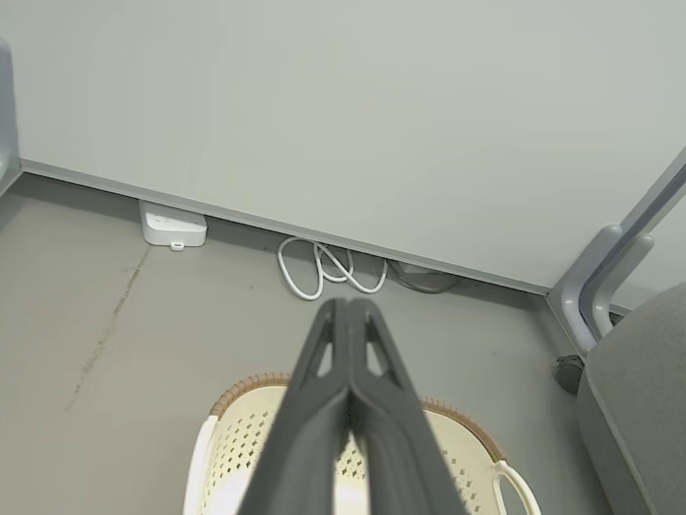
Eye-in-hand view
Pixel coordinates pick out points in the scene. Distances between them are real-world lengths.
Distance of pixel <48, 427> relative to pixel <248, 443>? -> Somewhere around 21.4 centimetres.
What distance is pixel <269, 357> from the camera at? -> It's 66.8 centimetres away.
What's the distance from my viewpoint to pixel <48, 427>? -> I'd estimate 50.2 centimetres.
